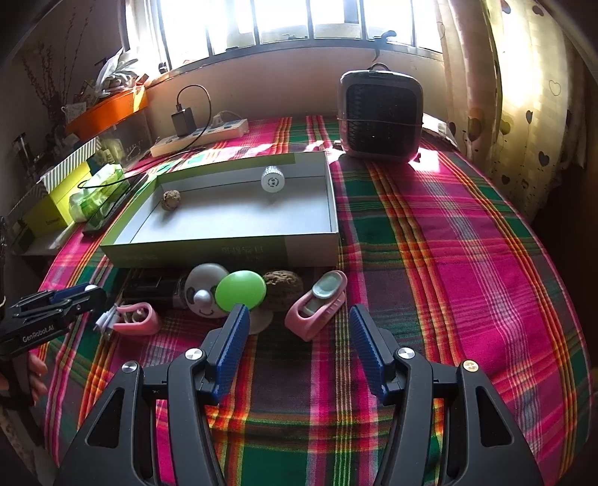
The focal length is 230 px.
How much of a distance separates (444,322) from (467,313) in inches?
0.94

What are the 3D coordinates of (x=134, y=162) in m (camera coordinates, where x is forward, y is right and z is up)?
(0.486, -0.450, 0.245)

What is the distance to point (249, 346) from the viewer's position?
0.142 m

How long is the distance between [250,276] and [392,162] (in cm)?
26.9

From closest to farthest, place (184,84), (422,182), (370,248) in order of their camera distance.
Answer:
(370,248) < (422,182) < (184,84)

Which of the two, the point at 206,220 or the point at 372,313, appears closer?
the point at 372,313

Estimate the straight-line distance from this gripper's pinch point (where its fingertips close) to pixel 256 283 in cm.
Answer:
3.4

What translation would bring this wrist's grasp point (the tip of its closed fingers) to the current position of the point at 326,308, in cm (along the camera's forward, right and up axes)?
(0.8, 1.7, 0.1)

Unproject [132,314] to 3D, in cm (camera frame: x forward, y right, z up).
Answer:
(15.0, -13.7, -5.3)

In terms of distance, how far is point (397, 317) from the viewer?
146 millimetres

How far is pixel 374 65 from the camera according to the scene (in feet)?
0.804

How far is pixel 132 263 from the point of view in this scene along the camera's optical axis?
0.193 meters

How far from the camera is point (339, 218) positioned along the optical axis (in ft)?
0.730

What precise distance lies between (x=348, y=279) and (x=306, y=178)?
0.153 m

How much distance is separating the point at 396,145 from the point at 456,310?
22.8 centimetres

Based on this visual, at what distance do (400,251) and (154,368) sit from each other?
192 millimetres

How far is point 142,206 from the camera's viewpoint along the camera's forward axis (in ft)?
0.820

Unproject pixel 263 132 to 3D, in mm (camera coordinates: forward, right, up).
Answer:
(451, -73, 258)

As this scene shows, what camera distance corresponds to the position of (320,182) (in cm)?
26.5

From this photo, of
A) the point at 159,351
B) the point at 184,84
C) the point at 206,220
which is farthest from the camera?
the point at 184,84

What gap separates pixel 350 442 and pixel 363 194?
0.772 feet

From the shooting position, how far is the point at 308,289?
6.69 inches

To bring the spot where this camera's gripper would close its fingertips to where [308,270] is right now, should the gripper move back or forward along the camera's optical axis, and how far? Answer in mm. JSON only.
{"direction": "forward", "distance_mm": 52}

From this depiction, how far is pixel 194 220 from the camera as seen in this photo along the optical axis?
24.3 cm

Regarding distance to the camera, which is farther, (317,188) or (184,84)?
(184,84)

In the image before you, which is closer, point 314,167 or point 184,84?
point 314,167

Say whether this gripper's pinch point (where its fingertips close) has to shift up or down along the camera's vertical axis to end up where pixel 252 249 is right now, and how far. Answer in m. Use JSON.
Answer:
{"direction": "up", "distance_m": 0.038}
